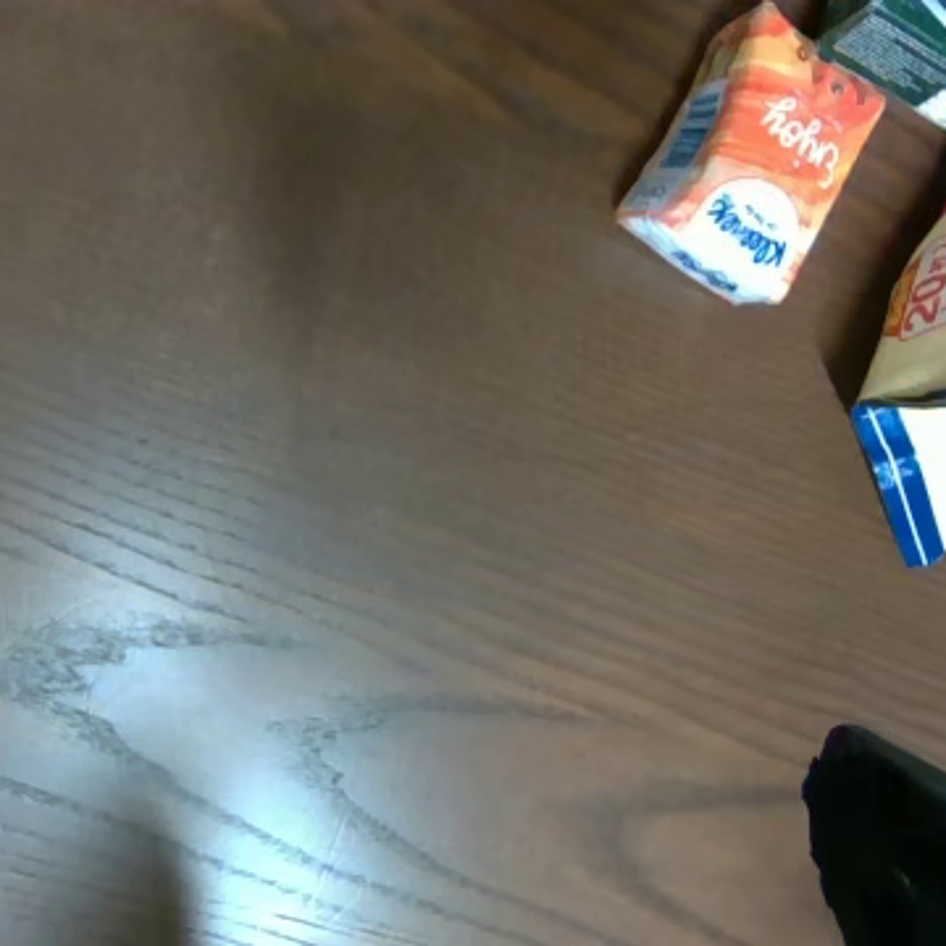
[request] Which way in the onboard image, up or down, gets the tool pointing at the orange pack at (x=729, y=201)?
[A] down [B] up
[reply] [B]
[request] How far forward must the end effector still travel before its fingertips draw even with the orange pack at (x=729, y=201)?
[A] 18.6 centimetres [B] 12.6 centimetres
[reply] [A]
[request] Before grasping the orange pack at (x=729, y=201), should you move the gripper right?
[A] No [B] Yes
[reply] [B]
